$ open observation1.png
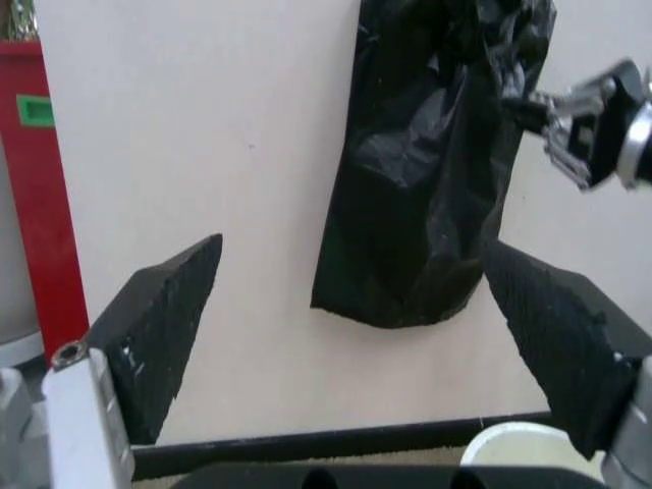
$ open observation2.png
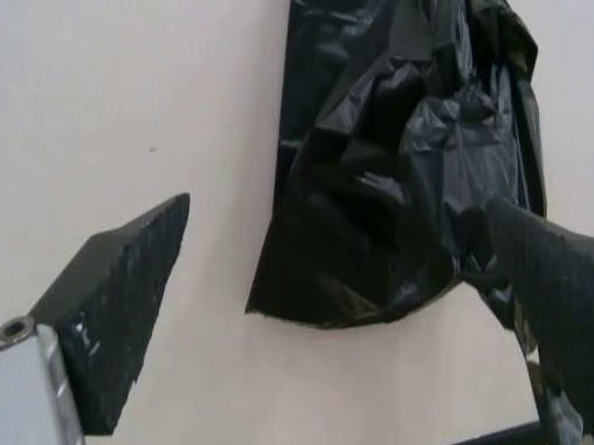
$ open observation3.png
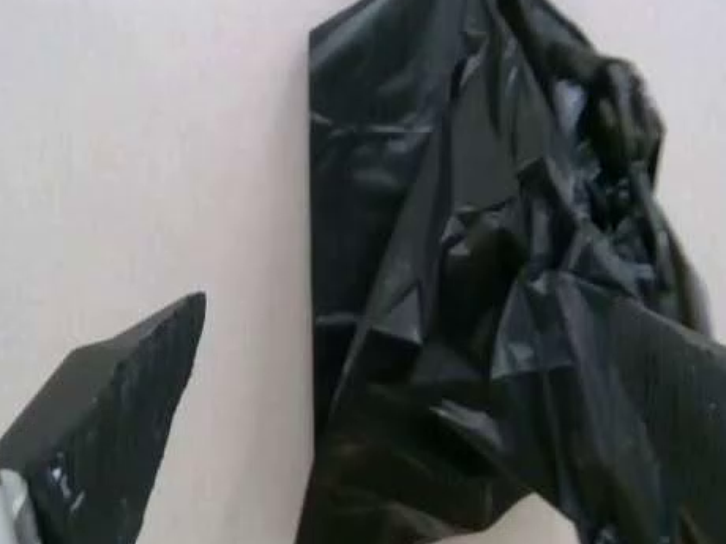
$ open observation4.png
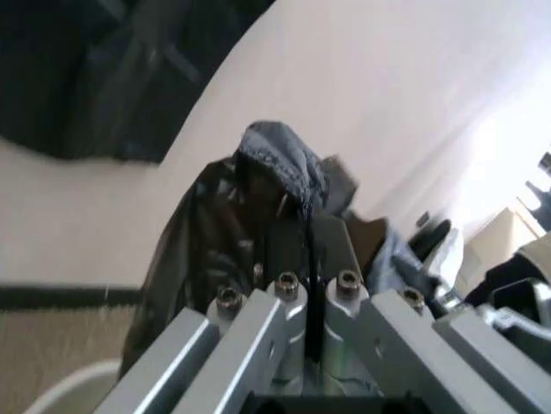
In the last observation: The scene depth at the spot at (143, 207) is 537 millimetres.
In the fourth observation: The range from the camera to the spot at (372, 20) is 569 millimetres.
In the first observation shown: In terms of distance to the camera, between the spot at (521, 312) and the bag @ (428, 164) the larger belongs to the bag @ (428, 164).
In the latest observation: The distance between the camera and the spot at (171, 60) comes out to 355 millimetres.
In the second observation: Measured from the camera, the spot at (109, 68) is 405 millimetres away.
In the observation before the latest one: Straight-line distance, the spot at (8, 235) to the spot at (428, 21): 336 millimetres.
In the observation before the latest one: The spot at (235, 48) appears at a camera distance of 401 millimetres.
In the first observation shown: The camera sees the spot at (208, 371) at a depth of 605 millimetres.
